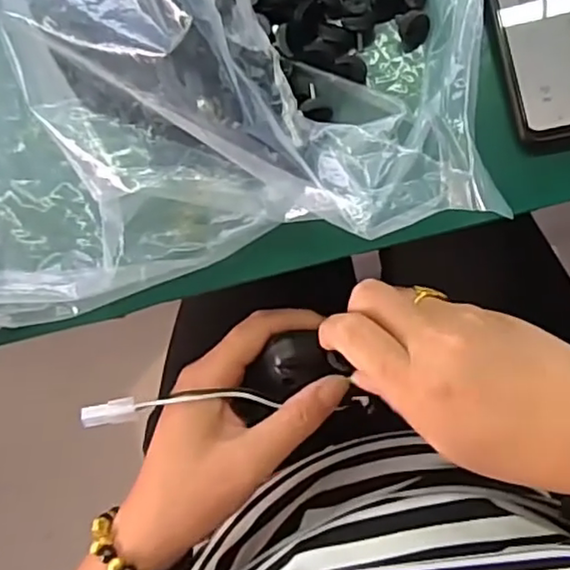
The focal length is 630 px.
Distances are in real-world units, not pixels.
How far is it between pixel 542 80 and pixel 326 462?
25.3cm

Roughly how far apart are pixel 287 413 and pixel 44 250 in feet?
0.456

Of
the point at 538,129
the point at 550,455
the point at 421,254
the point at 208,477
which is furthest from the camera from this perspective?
the point at 421,254

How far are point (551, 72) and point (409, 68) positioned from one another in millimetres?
70

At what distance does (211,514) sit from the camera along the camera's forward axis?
1.059ft

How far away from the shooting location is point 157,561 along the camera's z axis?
32.7 centimetres

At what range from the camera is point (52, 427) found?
4.620 feet

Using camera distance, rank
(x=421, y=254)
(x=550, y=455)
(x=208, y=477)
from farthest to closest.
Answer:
(x=421, y=254), (x=208, y=477), (x=550, y=455)

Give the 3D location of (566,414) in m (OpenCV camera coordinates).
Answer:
(0.118, 0.053, 0.255)

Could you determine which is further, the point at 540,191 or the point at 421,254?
the point at 421,254

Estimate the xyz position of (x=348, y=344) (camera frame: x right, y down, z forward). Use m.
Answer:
(0.031, 0.026, 0.289)

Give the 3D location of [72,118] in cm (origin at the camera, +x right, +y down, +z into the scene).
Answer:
(-9.0, -7.3, 28.1)

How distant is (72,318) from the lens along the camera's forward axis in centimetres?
32.2

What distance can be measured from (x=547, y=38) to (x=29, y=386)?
128.6 centimetres

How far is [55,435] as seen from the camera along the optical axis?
4.631 feet

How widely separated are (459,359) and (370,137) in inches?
4.06

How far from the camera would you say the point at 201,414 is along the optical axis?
331 millimetres

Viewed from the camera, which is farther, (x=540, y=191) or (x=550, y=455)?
(x=540, y=191)

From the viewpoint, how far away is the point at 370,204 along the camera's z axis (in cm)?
26.0

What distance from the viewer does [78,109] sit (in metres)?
0.281

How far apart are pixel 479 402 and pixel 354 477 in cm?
15.2

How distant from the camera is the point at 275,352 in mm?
335
